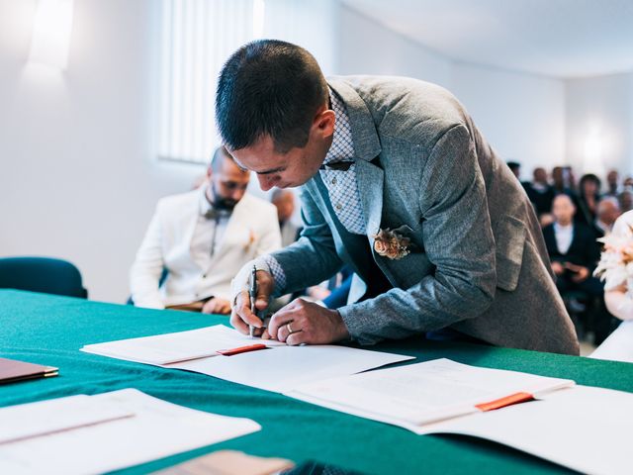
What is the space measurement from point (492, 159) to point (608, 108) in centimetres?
1191

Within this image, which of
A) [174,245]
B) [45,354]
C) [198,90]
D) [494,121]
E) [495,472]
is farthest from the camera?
[494,121]

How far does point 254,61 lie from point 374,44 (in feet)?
25.5

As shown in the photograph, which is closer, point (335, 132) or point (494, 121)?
point (335, 132)

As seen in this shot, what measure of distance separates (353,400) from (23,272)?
2359mm

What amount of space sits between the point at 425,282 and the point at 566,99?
1250cm

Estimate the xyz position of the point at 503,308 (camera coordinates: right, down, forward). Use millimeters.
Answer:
(426, 161, 1606)

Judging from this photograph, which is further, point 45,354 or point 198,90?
point 198,90

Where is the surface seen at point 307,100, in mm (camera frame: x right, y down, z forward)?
(-18, -263, 1355)

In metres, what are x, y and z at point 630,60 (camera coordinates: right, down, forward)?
(5.01, -2.82, 11.28)

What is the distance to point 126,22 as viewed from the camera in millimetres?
5195

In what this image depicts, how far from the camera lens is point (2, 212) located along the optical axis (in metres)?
4.40

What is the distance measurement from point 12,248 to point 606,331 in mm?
4765

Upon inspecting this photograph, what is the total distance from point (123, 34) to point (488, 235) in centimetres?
438

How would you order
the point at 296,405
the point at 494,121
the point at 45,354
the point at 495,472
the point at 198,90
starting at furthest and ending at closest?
1. the point at 494,121
2. the point at 198,90
3. the point at 45,354
4. the point at 296,405
5. the point at 495,472

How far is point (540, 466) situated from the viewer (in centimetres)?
77

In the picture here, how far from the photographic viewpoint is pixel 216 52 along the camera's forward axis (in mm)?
6090

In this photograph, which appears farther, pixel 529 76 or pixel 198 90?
pixel 529 76

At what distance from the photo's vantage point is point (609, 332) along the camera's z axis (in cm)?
609

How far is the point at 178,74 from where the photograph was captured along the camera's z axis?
5.77 metres

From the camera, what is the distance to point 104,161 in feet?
16.8

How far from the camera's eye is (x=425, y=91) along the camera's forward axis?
1542 millimetres

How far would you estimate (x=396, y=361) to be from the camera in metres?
1.29
